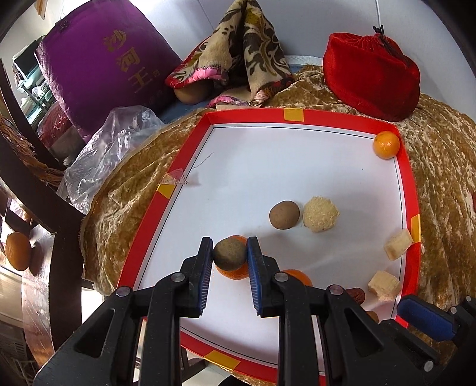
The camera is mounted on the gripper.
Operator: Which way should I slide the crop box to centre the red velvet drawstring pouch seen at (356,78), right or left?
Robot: Right.
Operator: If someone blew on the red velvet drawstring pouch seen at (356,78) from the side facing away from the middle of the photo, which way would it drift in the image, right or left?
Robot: Left.
